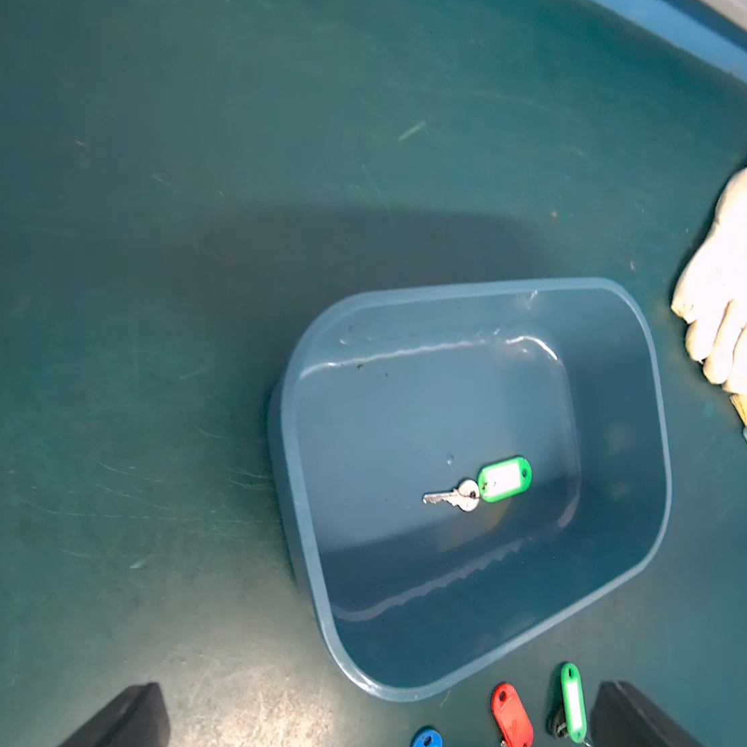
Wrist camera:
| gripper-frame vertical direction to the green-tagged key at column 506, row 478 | Down. |
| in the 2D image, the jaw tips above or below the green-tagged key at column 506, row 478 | Below. |
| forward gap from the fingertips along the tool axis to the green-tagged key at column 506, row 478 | 18.8 cm. |
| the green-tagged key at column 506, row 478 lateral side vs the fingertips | Right. |
